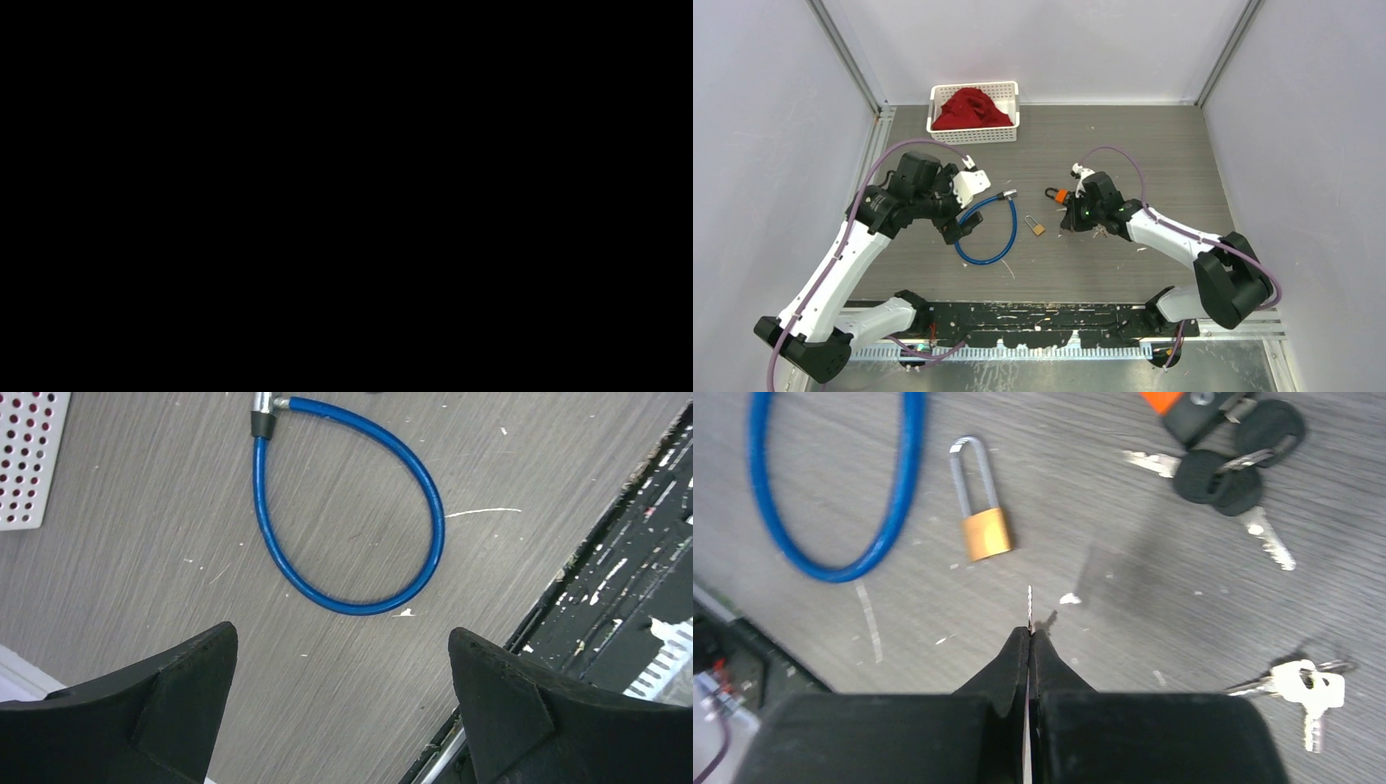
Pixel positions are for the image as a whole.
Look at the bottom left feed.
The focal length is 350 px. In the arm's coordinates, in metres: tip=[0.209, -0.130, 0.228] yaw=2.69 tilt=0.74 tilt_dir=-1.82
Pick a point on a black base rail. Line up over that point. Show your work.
Black base rail: at (621, 588)
Where the gripper would land: (383, 575)
Offset right in the picture ~ 0.220 m
Offset up in the picture ~ -0.008 m
Picture right, in the arm's axes = (cos(yaw), sin(yaw)) = (cos(2.69), sin(2.69)) = (-0.900, 0.436)
Picture up, in the arm's axes = (-sin(yaw), cos(yaw)) = (-0.436, -0.900)
Move = offset right * picture right + offset up * picture up = 0.220 * (-0.900, 0.436) + (-0.008) * (-0.436, -0.900) = (-0.195, 0.103) m
Goal = tip + move = (0.209, -0.130) + (-0.195, 0.103) = (0.014, -0.027) m
Length of the move = sqrt((-0.195)**2 + 0.103**2) = 0.221 m
Already lined up (within 0.02 m)? 0.221 >= 0.02, so no
